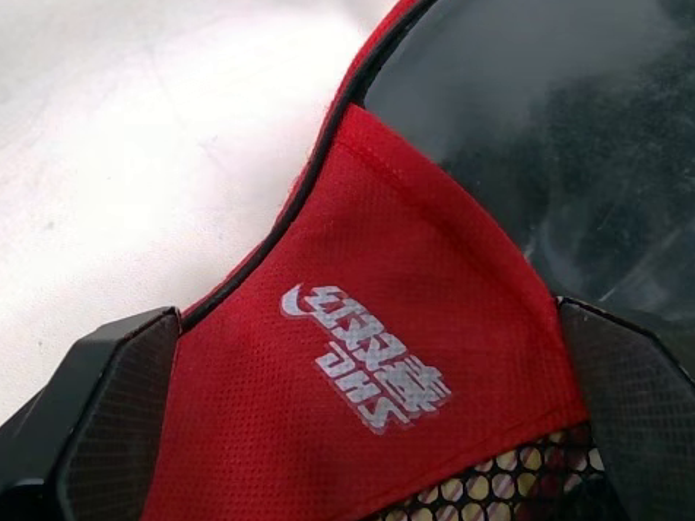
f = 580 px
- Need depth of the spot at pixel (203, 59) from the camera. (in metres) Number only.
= 0.177
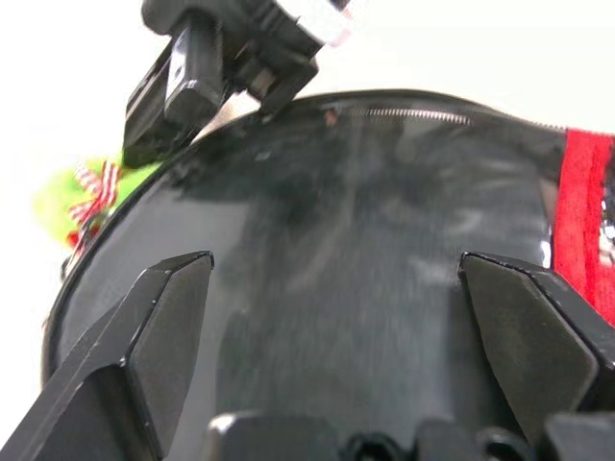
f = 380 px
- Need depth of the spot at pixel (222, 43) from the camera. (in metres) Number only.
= 0.138
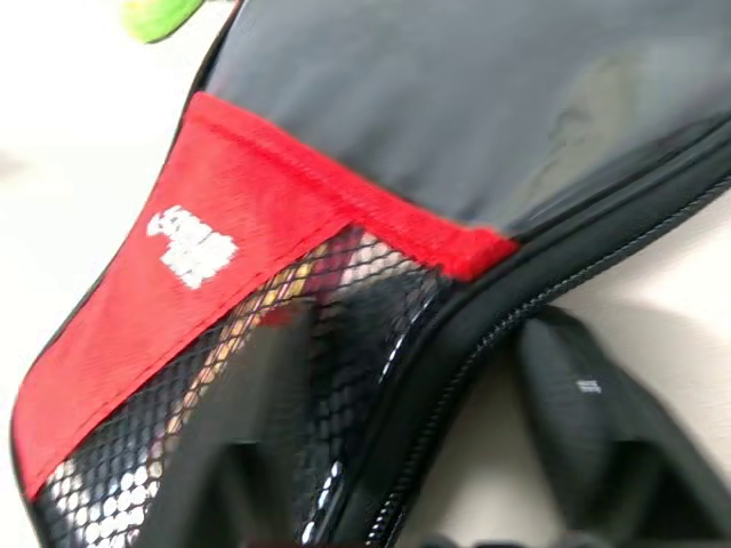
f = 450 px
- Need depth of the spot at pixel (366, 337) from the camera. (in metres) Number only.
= 0.088
